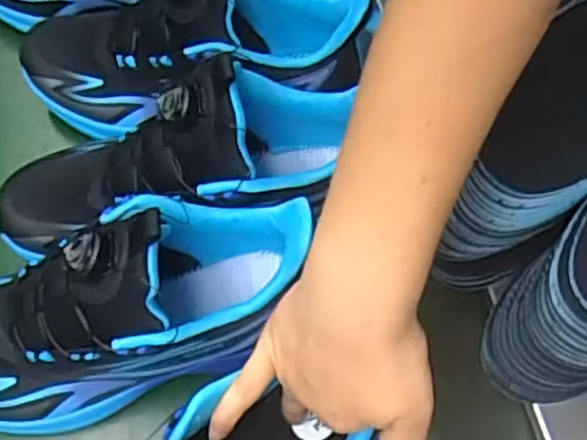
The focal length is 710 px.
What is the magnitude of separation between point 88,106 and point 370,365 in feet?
1.017

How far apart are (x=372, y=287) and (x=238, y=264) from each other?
0.185m

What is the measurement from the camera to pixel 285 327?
1.074ft

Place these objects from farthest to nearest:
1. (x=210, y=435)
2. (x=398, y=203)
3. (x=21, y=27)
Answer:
1. (x=21, y=27)
2. (x=210, y=435)
3. (x=398, y=203)

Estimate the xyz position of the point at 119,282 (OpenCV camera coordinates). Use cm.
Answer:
(-8.4, 3.0, 34.5)

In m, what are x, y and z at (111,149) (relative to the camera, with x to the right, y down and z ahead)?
(-0.116, -0.045, 0.454)

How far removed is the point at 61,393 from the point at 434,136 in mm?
269

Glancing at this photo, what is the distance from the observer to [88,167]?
452 millimetres

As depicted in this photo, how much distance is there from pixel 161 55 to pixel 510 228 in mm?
245

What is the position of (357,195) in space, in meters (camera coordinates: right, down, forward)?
(0.025, -0.010, 0.280)

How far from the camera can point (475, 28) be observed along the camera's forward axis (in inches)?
9.91

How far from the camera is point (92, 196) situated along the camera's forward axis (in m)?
0.441

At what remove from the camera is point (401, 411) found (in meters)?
0.309

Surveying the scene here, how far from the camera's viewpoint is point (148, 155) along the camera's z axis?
42.3 centimetres

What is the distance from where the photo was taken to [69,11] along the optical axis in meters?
0.543

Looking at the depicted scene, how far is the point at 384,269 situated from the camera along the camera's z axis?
282 millimetres

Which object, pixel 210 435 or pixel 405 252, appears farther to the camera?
pixel 210 435

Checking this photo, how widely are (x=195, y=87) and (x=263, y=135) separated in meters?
0.109

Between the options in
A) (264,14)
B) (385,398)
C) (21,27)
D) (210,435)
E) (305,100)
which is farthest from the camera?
(21,27)

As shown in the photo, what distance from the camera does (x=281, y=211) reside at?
0.392 m

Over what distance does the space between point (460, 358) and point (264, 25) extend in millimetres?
270

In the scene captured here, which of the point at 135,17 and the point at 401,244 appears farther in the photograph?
the point at 135,17

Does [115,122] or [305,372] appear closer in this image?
[305,372]
